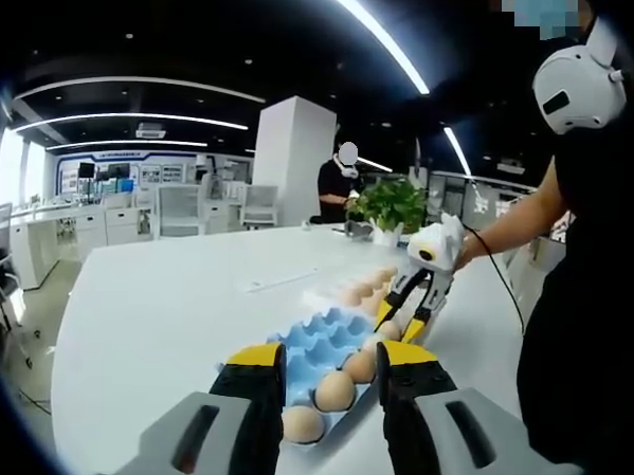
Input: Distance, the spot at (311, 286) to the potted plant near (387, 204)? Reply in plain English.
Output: The distance from the spot at (311, 286) to the potted plant near (387, 204) is 555 mm.
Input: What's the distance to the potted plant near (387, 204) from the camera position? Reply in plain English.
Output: From the lens, the potted plant near (387, 204) is about 922 mm away.
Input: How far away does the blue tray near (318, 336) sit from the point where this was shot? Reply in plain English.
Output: The scene depth at the blue tray near (318, 336) is 292 mm.
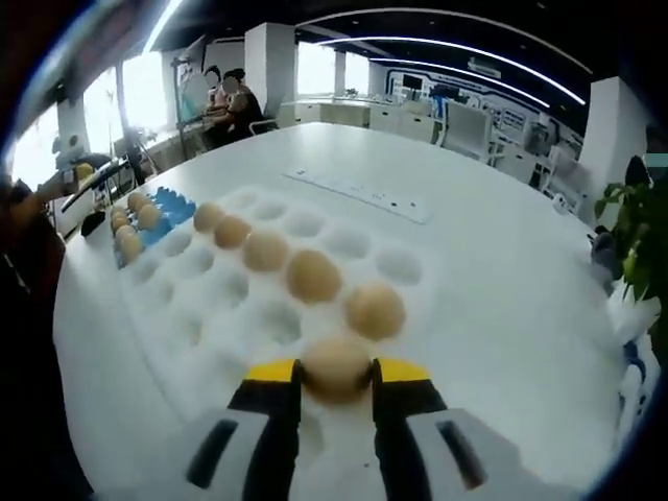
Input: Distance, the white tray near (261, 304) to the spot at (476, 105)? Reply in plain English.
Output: The distance from the white tray near (261, 304) to the spot at (476, 105) is 9038 mm.
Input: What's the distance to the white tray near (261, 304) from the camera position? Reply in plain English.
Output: From the lens, the white tray near (261, 304) is about 152 mm away.
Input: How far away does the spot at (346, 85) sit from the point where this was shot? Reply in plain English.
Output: The scene depth at the spot at (346, 85) is 5017 mm.
